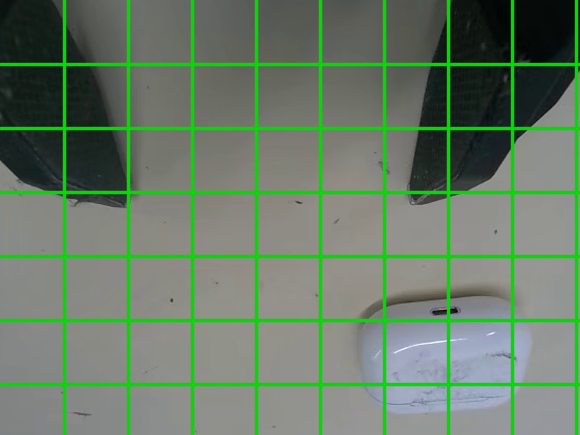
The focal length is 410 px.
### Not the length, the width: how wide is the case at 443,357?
Probably around 4.7 cm.

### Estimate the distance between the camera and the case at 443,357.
Its depth is about 11.1 cm.

